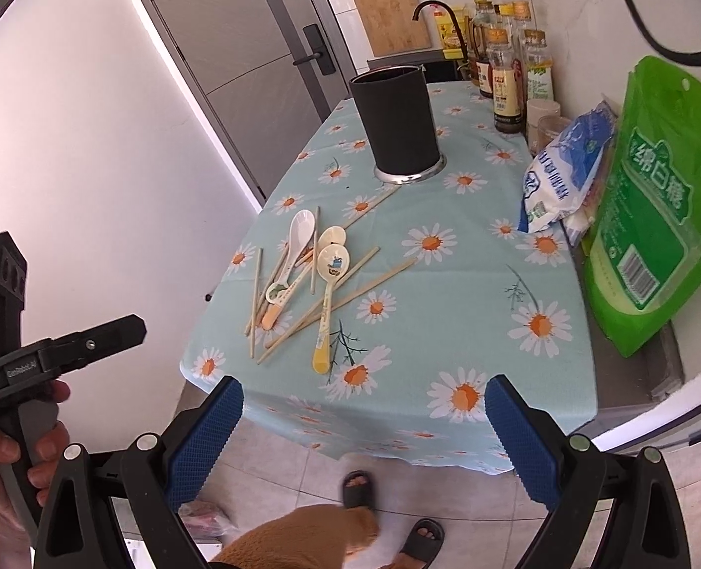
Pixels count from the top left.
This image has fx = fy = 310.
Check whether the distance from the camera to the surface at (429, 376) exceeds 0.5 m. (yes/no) no
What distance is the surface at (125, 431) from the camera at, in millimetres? 1068 mm
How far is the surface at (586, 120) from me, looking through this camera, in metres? 0.223 m
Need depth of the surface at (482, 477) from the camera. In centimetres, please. 81.5 cm
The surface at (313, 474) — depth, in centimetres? 101.7 cm
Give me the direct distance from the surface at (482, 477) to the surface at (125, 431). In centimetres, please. 158.7 cm
